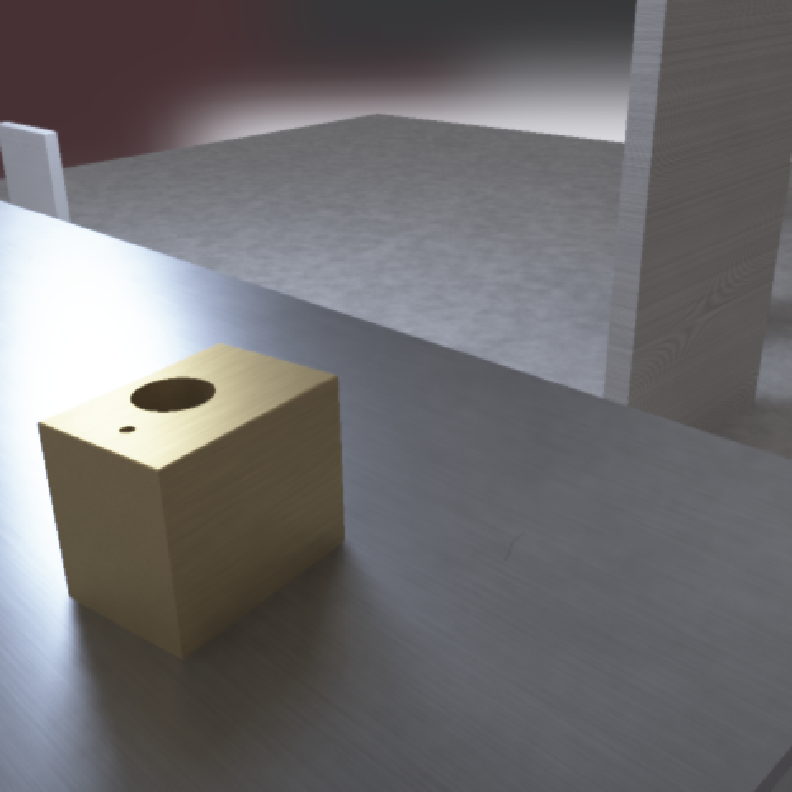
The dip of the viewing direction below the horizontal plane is 24°.
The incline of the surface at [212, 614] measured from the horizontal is 90°.
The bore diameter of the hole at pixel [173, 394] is 25 mm.
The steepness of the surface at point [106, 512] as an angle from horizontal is 90°.
